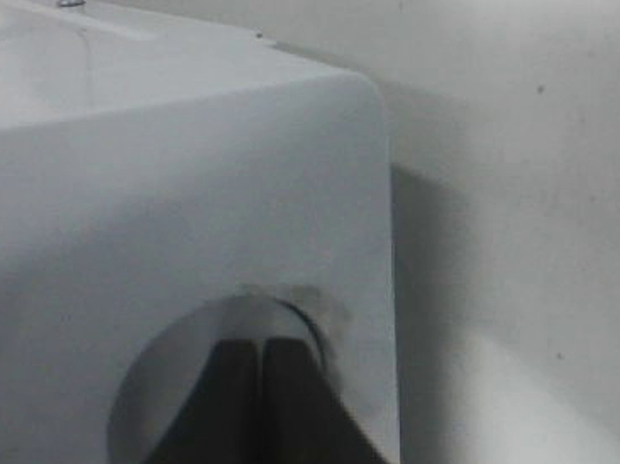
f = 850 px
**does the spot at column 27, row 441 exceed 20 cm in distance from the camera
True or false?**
False.

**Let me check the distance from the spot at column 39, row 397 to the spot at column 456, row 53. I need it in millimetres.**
80 mm.

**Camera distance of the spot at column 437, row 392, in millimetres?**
157 mm.

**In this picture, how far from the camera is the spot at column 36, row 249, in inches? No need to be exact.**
4 in.

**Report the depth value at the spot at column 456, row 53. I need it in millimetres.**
133 mm.

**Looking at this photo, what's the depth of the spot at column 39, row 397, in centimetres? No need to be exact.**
11 cm.

